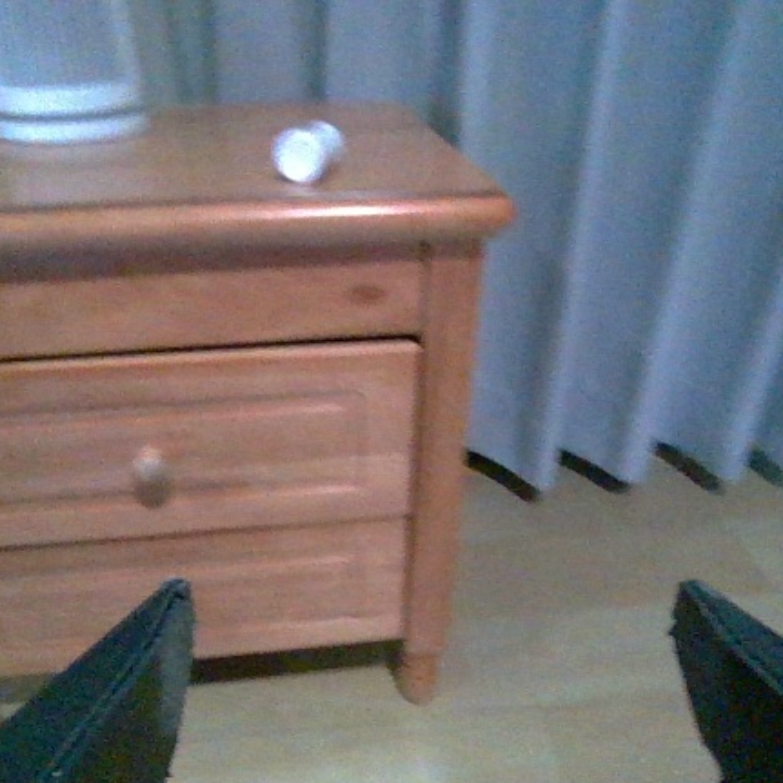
Q: Sweeping across the picture rightward, which of the white ribbed canister or the medicine bottle @ (304, 151) gets touched first?
A: the white ribbed canister
Q: If the medicine bottle @ (304, 151)'s image x-coordinate (increasing rightward) were mistakenly reported using the white ribbed canister's, would the value be too large or too small?
A: too small
